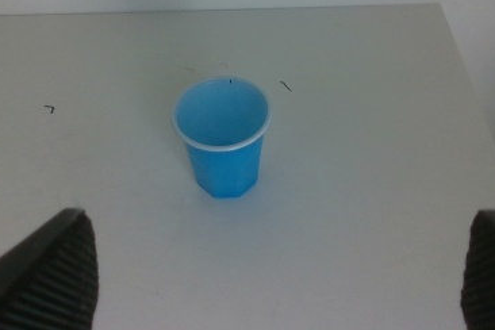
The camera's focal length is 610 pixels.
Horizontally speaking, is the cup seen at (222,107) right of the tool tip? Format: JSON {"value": false}
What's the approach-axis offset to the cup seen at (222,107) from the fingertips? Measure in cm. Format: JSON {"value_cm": 33.2}
